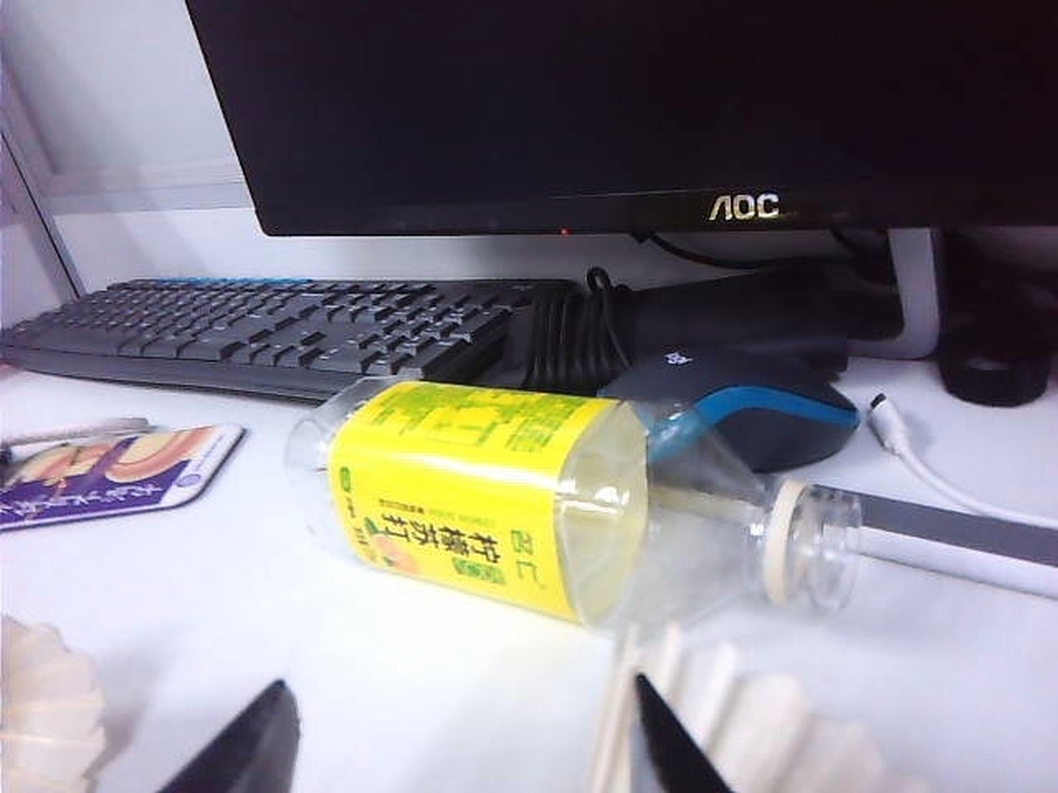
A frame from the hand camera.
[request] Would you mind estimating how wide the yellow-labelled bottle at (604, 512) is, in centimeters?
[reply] 6.4 cm.
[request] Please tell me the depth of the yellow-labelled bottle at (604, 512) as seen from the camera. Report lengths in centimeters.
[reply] 19.5 cm.
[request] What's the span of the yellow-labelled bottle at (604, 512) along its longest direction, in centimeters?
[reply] 17.4 cm.
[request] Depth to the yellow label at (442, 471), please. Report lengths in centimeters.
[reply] 21.5 cm.
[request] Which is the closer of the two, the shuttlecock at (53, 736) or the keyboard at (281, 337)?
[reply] The shuttlecock.
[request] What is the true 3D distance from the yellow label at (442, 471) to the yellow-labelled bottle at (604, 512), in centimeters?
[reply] 5.0 cm.
